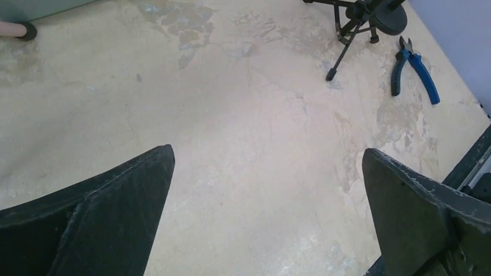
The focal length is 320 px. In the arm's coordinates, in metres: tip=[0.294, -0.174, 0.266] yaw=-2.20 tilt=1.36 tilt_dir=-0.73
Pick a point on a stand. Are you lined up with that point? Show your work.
Stand: pixel (364, 9)
Going straight down, the gripper lands at: (177, 221)
Error right in the image ≈ 0.220 m
Error up in the image ≈ 0.316 m
Image right, in the arm's axes = (cos(yaw), sin(yaw)) = (cos(-2.20), sin(-2.20)) = (-0.589, -0.808)
Image up, in the arm's axes = (-sin(yaw), cos(yaw)) = (0.808, -0.589)
Move = error right · image right + error up · image up = 0.220 · (-0.589, -0.808) + 0.316 · (0.808, -0.589) = (0.126, -0.364) m
New position = tip + move = (0.294, -0.174) + (0.126, -0.364) = (0.420, -0.538) m
Distance to move = √(0.126² + (-0.364)²) = 0.385 m
Lined up (within 0.02 m)? 0.385 ≥ 0.02, so no
